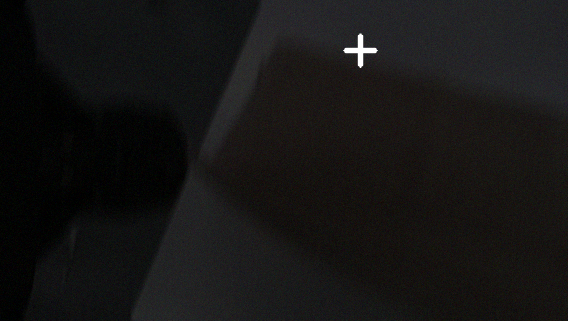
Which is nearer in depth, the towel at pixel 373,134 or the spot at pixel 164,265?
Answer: spot at pixel 164,265
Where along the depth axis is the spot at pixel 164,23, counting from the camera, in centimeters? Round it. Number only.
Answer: 163
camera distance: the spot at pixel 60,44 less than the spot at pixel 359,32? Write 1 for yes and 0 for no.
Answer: 0
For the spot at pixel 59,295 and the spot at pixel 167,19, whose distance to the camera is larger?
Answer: spot at pixel 167,19
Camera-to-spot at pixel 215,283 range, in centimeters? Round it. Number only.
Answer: 27
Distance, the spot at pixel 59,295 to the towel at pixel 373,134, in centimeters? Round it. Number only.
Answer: 129
